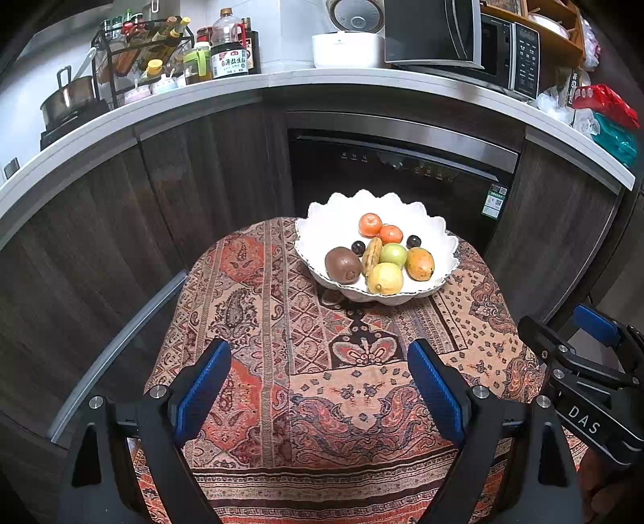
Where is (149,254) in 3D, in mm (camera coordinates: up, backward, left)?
(39, -424, 351)

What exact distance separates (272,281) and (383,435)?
0.979ft

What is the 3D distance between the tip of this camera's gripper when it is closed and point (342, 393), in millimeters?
192

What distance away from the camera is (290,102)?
1.785ft

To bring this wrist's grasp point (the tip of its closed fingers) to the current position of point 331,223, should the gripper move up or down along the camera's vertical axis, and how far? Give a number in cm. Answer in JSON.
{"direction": "up", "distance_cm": 13.5}

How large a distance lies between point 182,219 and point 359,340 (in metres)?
0.44

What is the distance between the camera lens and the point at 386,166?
1.813 ft

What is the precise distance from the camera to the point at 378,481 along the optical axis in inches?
7.69

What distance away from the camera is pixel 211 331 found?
35.0 cm

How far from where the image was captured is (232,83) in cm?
40.7

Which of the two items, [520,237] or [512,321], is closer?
[512,321]

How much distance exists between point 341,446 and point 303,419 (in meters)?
0.06

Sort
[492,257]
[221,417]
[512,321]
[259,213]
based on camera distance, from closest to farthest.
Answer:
[221,417], [512,321], [492,257], [259,213]

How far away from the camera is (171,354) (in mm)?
315

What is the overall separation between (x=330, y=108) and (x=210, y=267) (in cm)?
46.9

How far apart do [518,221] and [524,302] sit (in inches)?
11.09

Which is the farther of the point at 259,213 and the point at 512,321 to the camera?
the point at 259,213

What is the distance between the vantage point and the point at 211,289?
0.41 metres

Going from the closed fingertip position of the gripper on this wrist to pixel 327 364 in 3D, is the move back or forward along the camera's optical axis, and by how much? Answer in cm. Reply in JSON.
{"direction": "forward", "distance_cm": 18.2}

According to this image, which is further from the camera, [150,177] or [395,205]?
[395,205]

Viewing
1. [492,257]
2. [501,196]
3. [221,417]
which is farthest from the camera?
[492,257]

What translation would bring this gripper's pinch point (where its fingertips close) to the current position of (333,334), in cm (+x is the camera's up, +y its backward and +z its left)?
(-5.2, -21.8, -2.1)

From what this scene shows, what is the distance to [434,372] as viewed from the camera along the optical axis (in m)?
0.09

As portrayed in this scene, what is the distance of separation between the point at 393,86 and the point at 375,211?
0.930ft

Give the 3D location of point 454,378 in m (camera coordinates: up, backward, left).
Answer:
(-0.040, -0.079, -0.052)

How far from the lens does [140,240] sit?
0.39 metres

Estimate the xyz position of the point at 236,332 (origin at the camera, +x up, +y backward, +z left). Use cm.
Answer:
(-8.8, -34.8, 12.4)
